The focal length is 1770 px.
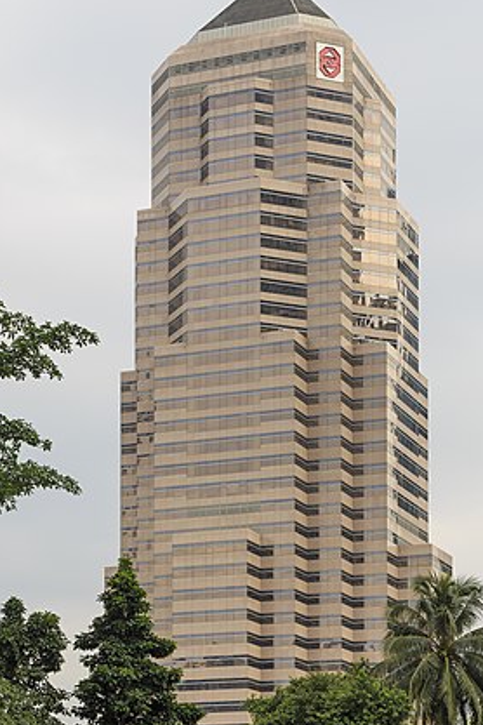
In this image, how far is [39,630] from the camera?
66333 mm

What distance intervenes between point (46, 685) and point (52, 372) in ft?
38.7

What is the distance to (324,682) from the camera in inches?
2918

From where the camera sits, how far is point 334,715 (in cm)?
7134

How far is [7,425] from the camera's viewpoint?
213ft

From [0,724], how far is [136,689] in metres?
8.78

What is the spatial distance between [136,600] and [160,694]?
12.6ft

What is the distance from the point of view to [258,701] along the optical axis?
75969 millimetres

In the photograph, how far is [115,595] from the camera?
6835cm

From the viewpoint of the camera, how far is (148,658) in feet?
224

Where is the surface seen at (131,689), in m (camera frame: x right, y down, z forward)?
(-4.15, 12.29, 66.28)

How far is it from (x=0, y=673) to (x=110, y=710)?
433 cm

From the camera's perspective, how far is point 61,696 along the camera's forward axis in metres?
66.3

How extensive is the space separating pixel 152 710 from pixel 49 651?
4497 mm

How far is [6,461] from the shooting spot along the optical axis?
6447 centimetres

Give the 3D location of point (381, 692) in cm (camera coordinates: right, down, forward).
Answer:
(575, 1358, 7241)

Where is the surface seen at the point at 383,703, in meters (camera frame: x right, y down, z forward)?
(5.81, 13.96, 72.15)

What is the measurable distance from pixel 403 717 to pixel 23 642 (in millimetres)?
16857
